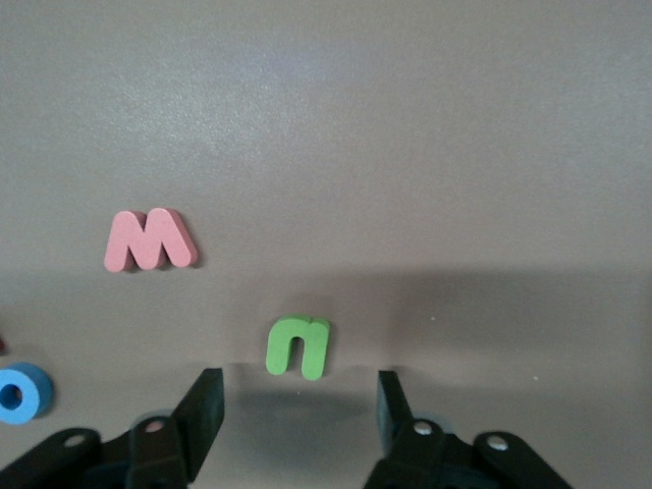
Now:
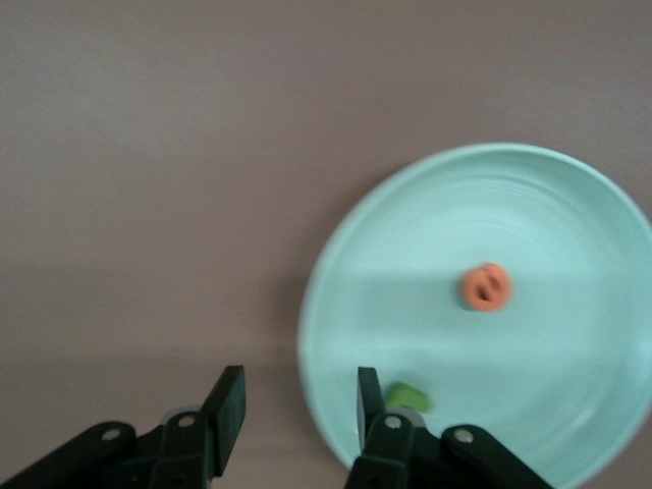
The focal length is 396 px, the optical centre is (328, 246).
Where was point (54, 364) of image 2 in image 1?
[373, 393]
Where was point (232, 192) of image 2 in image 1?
[619, 152]
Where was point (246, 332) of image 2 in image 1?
[632, 347]
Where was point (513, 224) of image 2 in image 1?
out of view
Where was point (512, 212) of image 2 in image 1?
out of view
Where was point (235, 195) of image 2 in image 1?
[624, 156]
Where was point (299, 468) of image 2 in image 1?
out of view
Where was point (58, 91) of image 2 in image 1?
[387, 35]
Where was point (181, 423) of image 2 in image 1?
on the gripper
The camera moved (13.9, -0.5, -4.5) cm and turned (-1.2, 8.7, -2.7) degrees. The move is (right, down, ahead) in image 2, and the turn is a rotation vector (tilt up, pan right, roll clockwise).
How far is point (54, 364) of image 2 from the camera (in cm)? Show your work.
In image 1: (373, 393)
Lens distortion: small
Corrected for the turn = (373, 393) rotated by (1.2, -8.7, 2.7) degrees = (306, 384)
Shift in x = 306 - 54 = 252 px
Pixels from centre = 306 - 328 = -22 px
Depth = (focal length · move right - pixels from centre · move ahead) / shift = (396 · 13.9 - (-22) · (-4.5)) / 252 = (5504.4 - 99) / 252 = 5405.4 / 252 = 21.4 cm
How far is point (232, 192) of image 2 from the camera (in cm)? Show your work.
In image 1: (619, 152)
Lens distortion: small
Corrected for the turn = (619, 152) rotated by (1.2, -8.7, 2.7) degrees = (540, 164)
Shift in x = 540 - 232 = 308 px
Pixels from centre = 540 - 328 = 212 px
Depth = (focal length · move right - pixels from centre · move ahead) / shift = (396 · 13.9 - 212 · (-4.5)) / 308 = (5504.4 - (-954)) / 308 = 6458.4 / 308 = 21.0 cm
